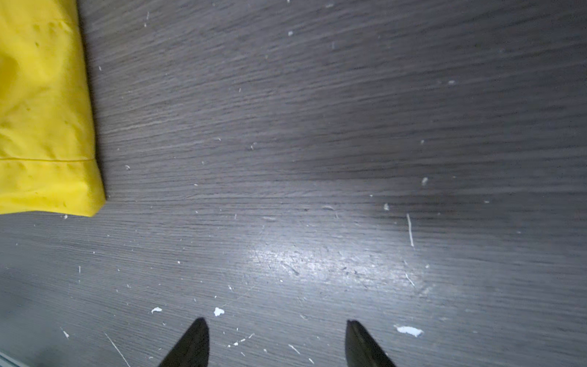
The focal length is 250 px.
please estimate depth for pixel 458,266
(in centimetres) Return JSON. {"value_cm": 12.6}
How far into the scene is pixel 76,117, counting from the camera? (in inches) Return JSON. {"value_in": 7.3}
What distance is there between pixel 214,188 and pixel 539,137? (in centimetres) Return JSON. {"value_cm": 16.5}
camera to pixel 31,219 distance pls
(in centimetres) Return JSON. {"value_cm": 26.6}
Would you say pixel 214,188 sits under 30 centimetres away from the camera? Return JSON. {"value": true}
